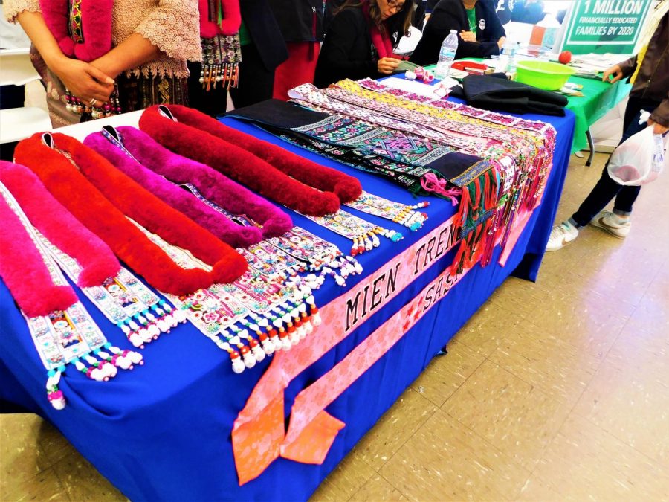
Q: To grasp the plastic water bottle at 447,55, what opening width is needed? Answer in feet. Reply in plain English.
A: That'd be about 0.2 feet.
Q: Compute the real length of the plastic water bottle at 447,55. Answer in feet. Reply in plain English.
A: I'd guess 0.7 feet.
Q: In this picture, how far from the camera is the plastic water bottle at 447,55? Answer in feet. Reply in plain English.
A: I'd estimate 7.8 feet.
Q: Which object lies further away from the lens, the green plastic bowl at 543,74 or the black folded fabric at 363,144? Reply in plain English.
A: The green plastic bowl, I'd say.
